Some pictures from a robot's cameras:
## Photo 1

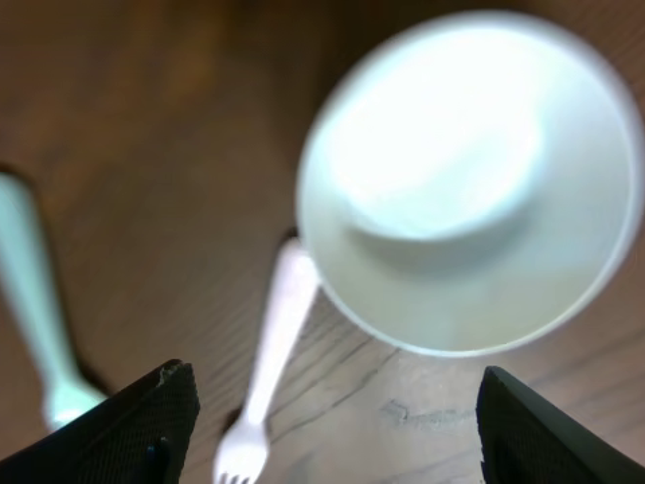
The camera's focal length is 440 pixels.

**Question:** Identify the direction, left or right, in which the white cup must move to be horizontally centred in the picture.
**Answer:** Left

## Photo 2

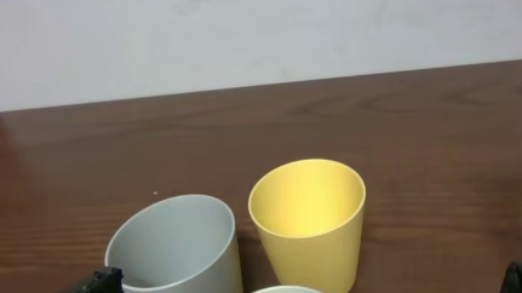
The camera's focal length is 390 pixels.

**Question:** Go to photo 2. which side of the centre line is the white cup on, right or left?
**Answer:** Left

